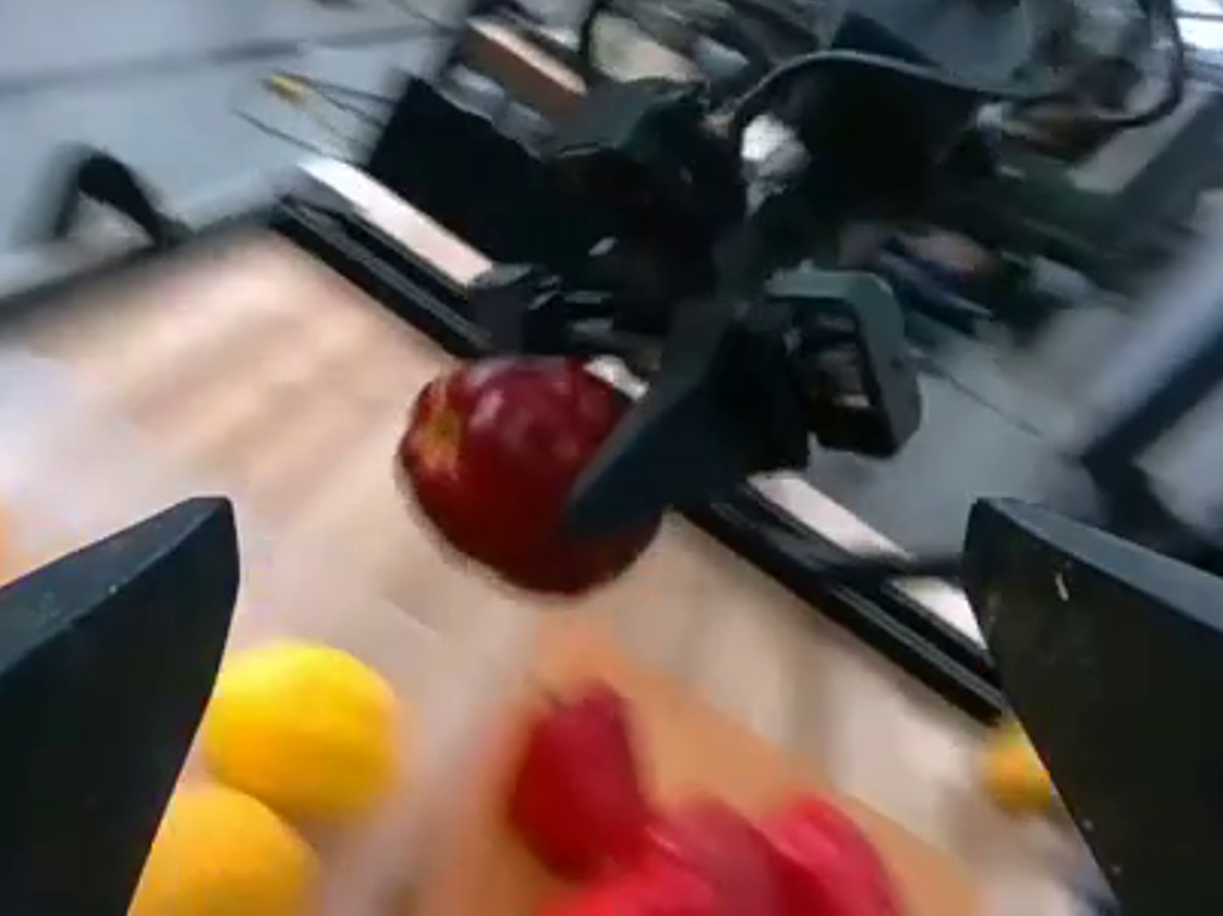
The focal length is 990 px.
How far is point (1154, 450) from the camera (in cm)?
363.0
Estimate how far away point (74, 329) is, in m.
0.561
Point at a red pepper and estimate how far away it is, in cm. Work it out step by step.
Position in the image: (581, 811)
Opposite edges: (508, 801), (638, 770)
Apparent size = √((638 - 508)² + (801 - 770)²) = 134 px
True size ≈ 6.0 cm
Distance = focal length × true size / apparent size = 990 × 6.0 / 134 = 44.3 cm
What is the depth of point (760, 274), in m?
0.329
